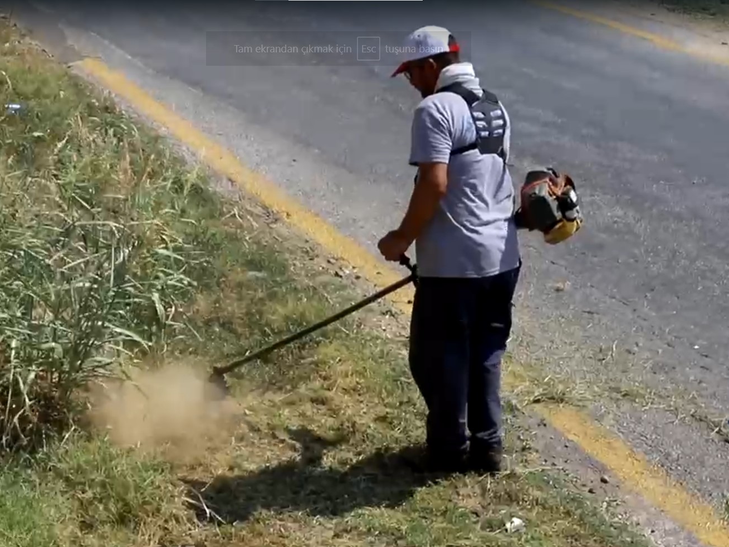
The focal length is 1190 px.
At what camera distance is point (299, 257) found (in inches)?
211

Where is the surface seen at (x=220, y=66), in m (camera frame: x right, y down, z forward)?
(-1.04, -1.51, 8.63)

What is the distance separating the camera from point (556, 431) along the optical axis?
4103mm

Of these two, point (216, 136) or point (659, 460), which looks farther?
point (216, 136)

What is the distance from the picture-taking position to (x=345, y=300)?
16.2 feet

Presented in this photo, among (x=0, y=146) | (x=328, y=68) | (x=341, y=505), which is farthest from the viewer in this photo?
(x=328, y=68)

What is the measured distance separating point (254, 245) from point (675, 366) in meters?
1.89

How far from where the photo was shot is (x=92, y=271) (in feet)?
12.7

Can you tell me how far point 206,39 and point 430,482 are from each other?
6.40 m

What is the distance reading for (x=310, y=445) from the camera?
3923 millimetres

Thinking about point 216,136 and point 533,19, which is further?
point 533,19

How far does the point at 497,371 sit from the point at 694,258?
2199 millimetres

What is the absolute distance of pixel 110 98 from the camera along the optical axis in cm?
720

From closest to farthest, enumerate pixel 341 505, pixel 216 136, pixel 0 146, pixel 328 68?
pixel 341 505, pixel 0 146, pixel 216 136, pixel 328 68

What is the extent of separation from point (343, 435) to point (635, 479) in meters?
0.96

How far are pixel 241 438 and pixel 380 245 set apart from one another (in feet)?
2.75

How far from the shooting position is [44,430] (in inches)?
145

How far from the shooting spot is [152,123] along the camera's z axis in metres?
7.03

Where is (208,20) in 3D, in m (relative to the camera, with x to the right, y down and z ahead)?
(-1.35, -2.18, 10.22)

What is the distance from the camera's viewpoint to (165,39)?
365 inches

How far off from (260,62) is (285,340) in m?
5.01

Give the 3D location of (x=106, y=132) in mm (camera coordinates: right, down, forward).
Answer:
(-1346, -732, 6169)

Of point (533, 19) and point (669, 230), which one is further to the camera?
point (533, 19)
